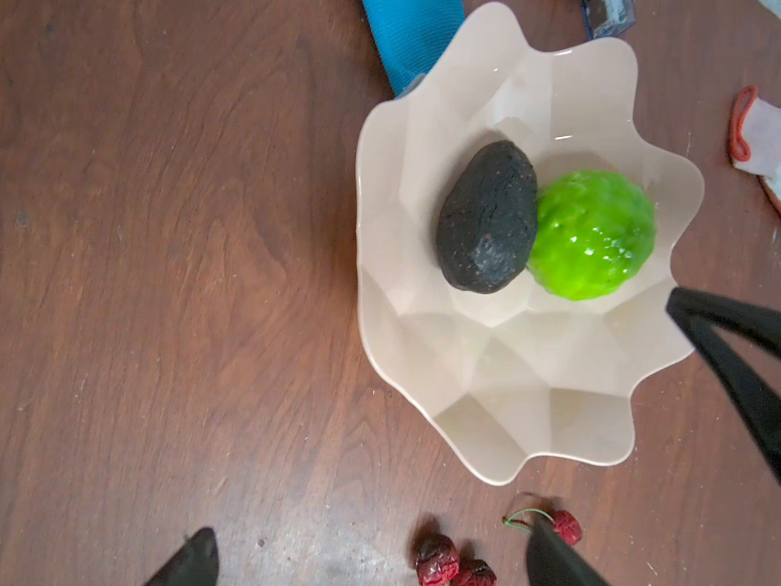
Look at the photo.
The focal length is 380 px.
If the items were listed from top to bottom as they appear in the image, would the blue glove come before the dark bumpy avocado?
A: no
B: yes

B

If the image centre were the origin and the x-axis pointed left, would the fruit bowl at (x=520, y=368)'s x value be positive or negative?
A: positive
B: negative

B

